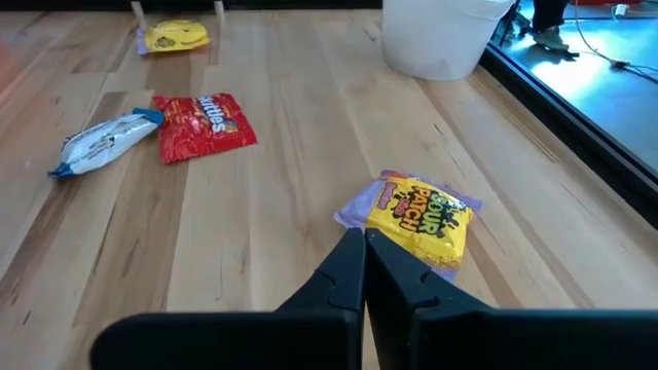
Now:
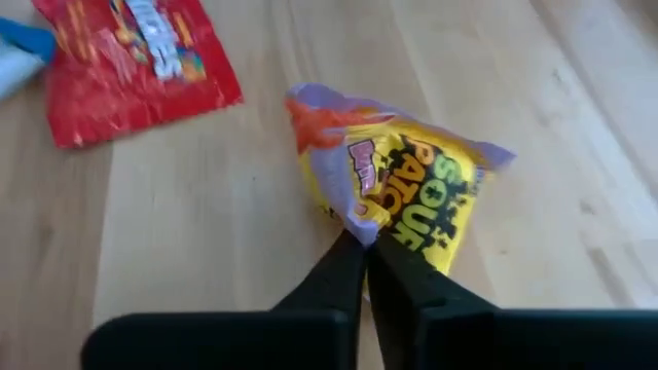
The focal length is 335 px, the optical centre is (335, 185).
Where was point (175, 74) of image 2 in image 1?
[221, 130]
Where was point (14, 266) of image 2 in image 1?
[142, 210]
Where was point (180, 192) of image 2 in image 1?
[223, 181]
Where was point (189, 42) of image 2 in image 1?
[229, 117]
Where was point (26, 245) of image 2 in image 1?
[147, 202]
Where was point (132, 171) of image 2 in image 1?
[198, 173]
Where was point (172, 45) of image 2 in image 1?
[221, 118]
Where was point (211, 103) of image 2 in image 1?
[239, 143]
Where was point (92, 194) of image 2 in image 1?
[178, 182]
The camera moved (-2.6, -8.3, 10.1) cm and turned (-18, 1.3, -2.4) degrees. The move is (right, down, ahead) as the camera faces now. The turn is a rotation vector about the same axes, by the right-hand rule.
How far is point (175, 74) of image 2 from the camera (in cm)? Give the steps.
In image 1: (221, 130)
Lens distortion: small
Corrected for the turn = (221, 130) rotated by (18, -1.3, 2.4) degrees = (204, 5)
Disparity in y = 5 - 74 = -69 px
Pixels from centre = 5 - 185 = -180 px
Depth = (focal length · move down - pixels from centre · move ahead) / disparity = (335 · (-8.3) - (-180) · 10.1) / (-69) = (-2780.5 - (-1818)) / (-69) = -962.5 / (-69) = 13.9 cm
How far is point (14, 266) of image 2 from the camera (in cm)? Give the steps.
In image 1: (142, 210)
Lens distortion: small
Corrected for the turn = (142, 210) rotated by (18, -1.3, 2.4) degrees = (127, 94)
Disparity in y = 94 - 266 = -172 px
Pixels from centre = 94 - 185 = -91 px
Depth = (focal length · move down - pixels from centre · move ahead) / disparity = (335 · (-8.3) - (-91) · 10.1) / (-172) = (-2780.5 - (-919.1)) / (-172) = -1861.4 / (-172) = 10.8 cm
